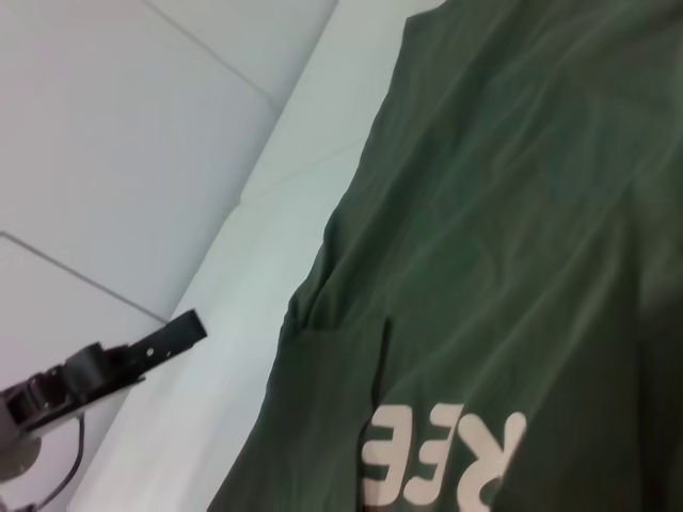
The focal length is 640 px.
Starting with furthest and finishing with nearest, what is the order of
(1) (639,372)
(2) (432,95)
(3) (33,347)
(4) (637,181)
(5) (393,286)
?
(3) (33,347)
(2) (432,95)
(5) (393,286)
(4) (637,181)
(1) (639,372)

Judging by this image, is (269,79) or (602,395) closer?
(602,395)

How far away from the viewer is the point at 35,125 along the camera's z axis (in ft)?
2.723

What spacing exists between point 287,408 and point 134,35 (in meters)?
0.663

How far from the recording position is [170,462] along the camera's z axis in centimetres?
61.0

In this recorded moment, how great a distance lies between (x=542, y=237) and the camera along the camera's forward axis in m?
0.352

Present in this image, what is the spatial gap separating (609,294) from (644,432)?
0.229 ft

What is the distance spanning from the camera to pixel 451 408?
33.4cm

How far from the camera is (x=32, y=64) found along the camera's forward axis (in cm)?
83.2

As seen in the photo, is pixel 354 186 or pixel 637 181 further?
pixel 354 186

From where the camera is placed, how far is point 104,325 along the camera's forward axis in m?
0.858

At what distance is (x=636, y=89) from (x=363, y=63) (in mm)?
494

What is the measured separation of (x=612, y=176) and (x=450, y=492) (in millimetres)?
177

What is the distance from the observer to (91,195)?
861 mm

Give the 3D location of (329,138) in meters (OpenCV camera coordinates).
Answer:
(-0.022, -0.142, 0.759)

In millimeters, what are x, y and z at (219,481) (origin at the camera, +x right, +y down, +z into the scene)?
(-100, 174, 508)

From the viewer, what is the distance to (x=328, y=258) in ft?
1.792

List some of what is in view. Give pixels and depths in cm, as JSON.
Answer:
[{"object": "shirt", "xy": [502, 234], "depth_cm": 38.3}]
